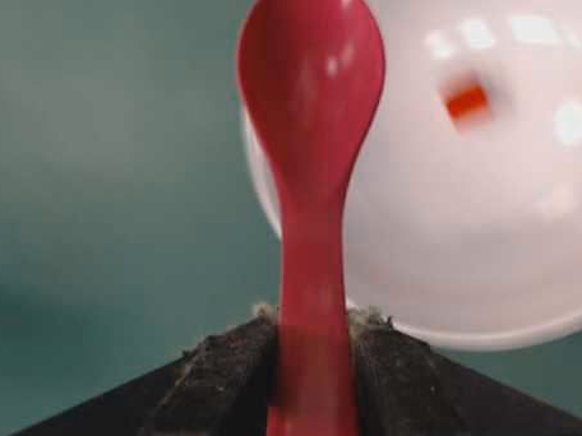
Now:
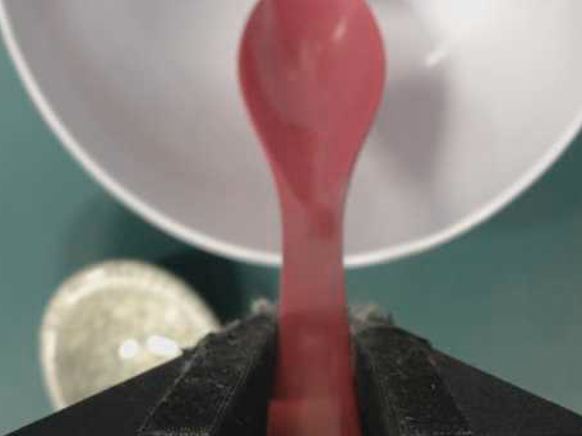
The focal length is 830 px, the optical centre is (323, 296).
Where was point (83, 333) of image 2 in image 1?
hidden
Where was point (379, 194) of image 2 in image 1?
[529, 301]
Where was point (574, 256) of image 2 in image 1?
out of view
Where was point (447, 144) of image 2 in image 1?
out of view
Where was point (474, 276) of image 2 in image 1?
out of view
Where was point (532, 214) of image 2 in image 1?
out of view
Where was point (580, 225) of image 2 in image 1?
out of view
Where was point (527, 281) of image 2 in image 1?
out of view
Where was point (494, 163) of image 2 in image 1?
out of view
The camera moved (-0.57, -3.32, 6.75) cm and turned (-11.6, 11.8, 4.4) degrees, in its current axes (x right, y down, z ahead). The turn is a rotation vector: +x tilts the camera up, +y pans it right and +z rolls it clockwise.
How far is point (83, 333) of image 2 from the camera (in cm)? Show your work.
Same point in image 1: hidden, so can't triangulate
Depth by eye ≈ 27.9 cm
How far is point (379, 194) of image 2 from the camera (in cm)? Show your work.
Same point in image 1: (529, 301)
Lens distortion: small
Corrected for the turn = (529, 301) rotated by (11.6, -11.8, -4.4) degrees = (349, 123)
Parallax in y = 123 - 194 = -71 px
Pixels from centre = 123 - 296 = -173 px
Depth = (focal length · move down - pixels from centre · move ahead) / parallax = (830 · (-3.32) - (-173) · 6.75) / (-71) = (-2755.6 - (-1167.75)) / (-71) = -1587.85 / (-71) = 22.4 cm
